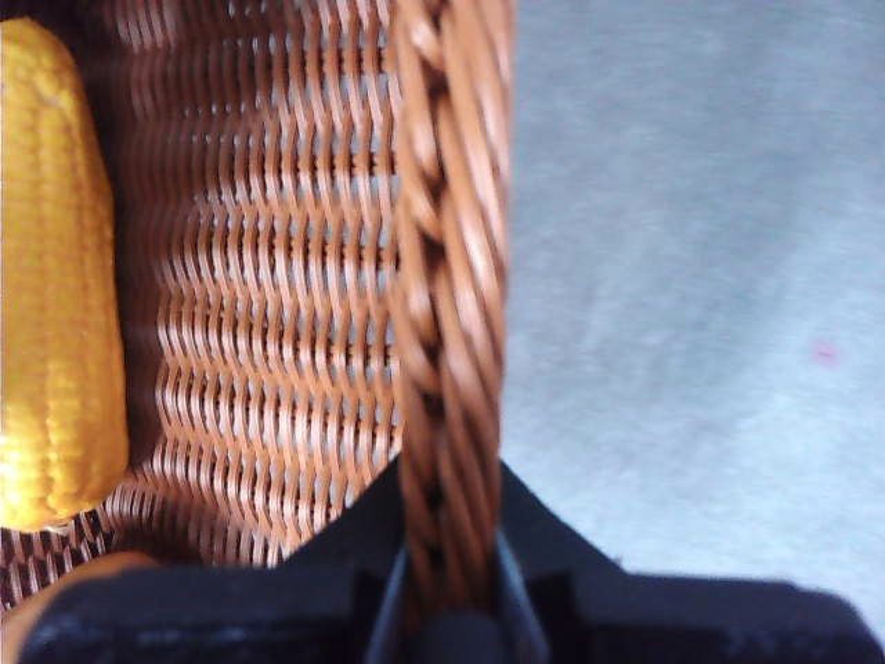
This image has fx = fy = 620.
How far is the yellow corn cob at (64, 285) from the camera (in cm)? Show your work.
Actual size ≈ 15.1 cm
Opposite edges: (64, 46), (64, 524)
Size in the image = 524 - 46 = 478 px
Depth = focal length * actual size / size in the image = 620 * 15.1 / 478 = 19.6 cm
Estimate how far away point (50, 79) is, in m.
0.191
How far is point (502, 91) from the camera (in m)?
0.080
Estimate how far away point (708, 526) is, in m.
0.293
